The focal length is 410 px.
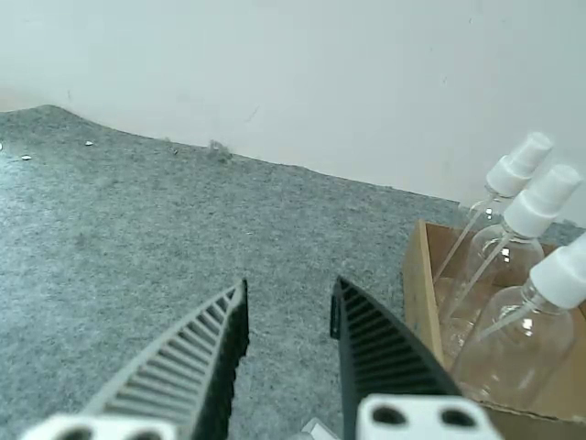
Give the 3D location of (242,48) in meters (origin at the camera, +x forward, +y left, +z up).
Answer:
(0.515, 0.061, 0.218)

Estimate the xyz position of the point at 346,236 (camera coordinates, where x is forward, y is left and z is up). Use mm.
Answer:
(466, -62, -15)

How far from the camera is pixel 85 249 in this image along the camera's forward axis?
0.399 meters

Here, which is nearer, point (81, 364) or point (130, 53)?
point (81, 364)

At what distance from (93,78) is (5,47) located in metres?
0.146

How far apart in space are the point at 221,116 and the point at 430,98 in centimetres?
27.7

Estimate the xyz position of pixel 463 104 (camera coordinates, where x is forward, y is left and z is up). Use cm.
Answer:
(49.0, -20.4, 14.0)

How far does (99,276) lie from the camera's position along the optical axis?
1.230 ft

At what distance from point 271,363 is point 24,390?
0.571 ft

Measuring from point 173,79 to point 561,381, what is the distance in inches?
21.57

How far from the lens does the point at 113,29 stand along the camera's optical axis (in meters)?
0.544

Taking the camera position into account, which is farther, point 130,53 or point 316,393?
point 130,53

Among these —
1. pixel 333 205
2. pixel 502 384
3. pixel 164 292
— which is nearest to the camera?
pixel 502 384

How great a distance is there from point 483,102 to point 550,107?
0.232ft

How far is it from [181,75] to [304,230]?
0.278 metres

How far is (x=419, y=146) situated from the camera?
53.3 cm

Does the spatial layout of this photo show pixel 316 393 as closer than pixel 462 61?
Yes

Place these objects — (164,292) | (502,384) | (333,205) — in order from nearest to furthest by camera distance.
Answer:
(502,384)
(164,292)
(333,205)

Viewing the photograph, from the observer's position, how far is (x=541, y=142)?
270mm

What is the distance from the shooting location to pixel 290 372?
12.67 inches

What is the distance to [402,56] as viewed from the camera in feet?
1.561

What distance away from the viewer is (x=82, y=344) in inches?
12.48

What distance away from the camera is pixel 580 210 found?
0.539 meters
